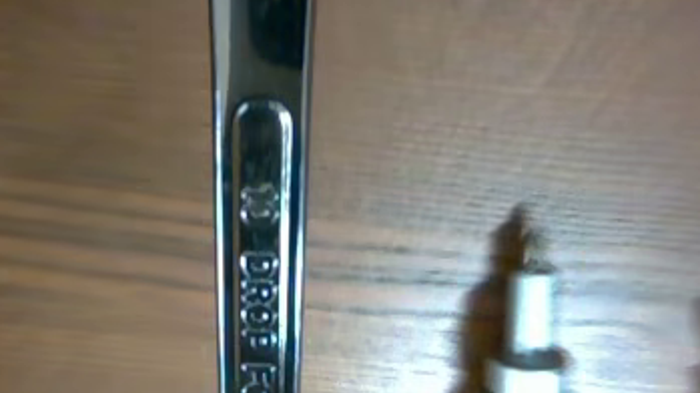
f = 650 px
farthest of the spot at (25, 45) and the spot at (610, 343):
the spot at (610, 343)
measured distance the spot at (25, 45) to the spot at (93, 195):
44 millimeters
lens-to-spot at (386, 161) distance:
181 millimeters
the spot at (161, 213) depth value:
179 millimeters
3D dist the spot at (386, 161) to the spot at (161, 213):
64 millimeters
